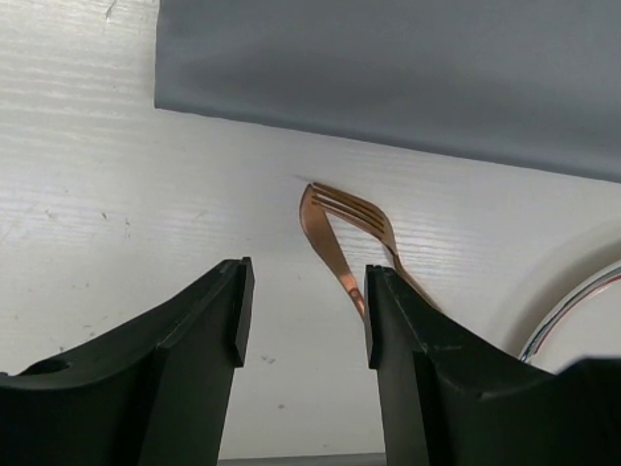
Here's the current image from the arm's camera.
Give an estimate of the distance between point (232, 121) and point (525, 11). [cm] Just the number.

16.2

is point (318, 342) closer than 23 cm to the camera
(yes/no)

No.

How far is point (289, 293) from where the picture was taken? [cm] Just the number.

30.8

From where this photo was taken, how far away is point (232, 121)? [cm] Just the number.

26.0

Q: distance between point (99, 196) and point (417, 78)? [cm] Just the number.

17.2

